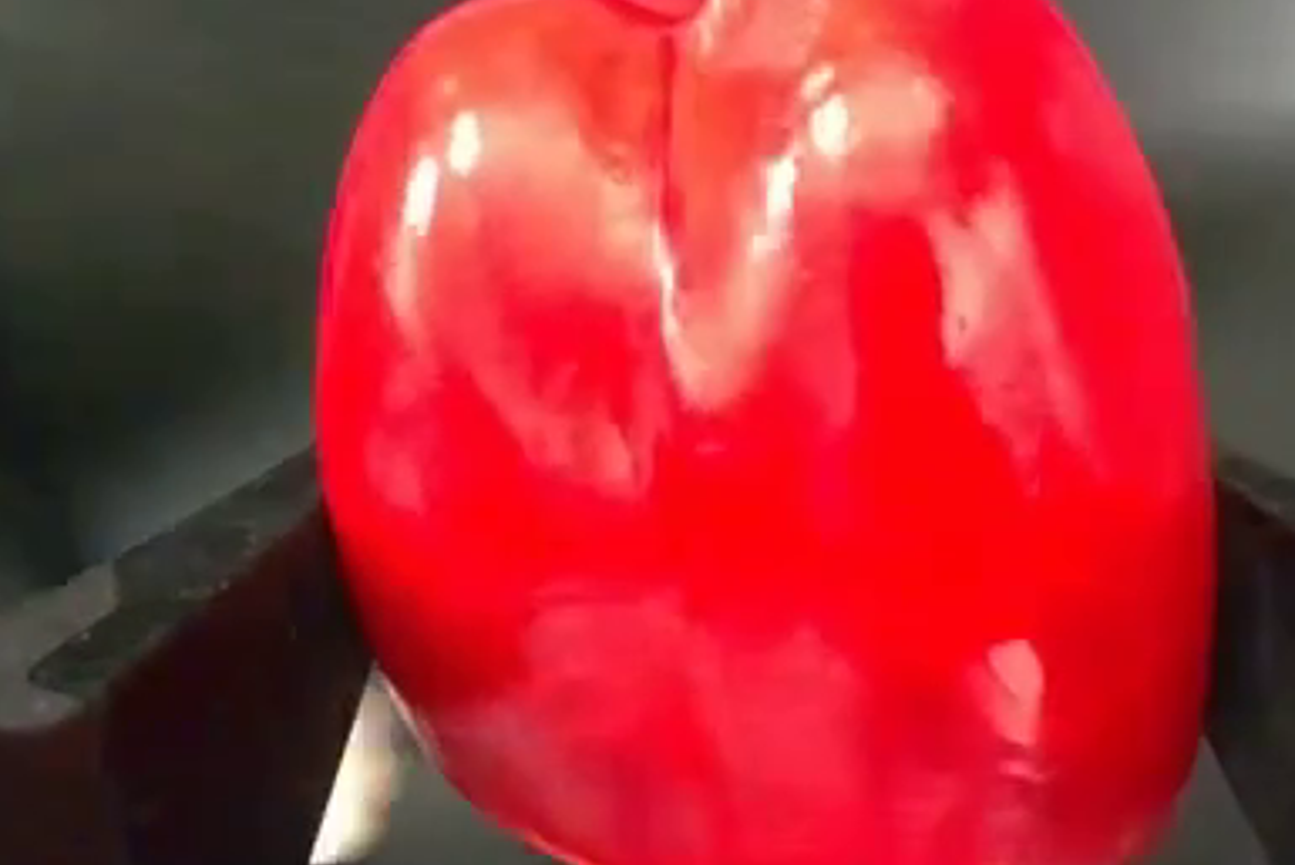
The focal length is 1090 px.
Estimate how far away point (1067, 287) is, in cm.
7.2
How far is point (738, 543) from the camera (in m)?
0.074
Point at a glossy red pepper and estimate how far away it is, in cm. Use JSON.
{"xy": [768, 489], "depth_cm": 7.3}
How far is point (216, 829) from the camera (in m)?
0.072
